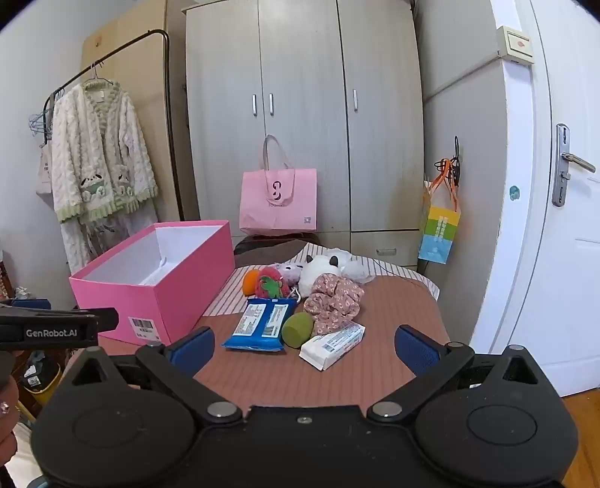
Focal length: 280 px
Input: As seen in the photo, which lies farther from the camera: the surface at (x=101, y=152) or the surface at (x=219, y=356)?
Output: the surface at (x=101, y=152)
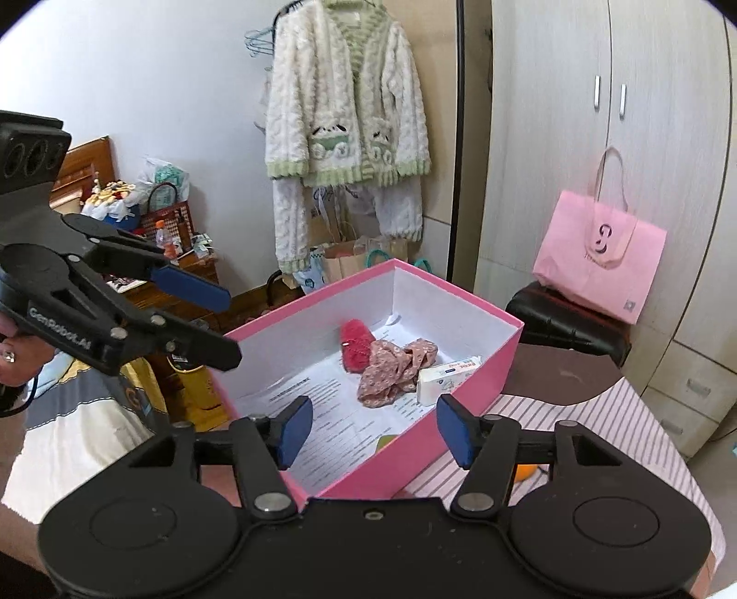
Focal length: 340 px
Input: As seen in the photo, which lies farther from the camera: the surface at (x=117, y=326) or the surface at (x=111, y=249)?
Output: the surface at (x=111, y=249)
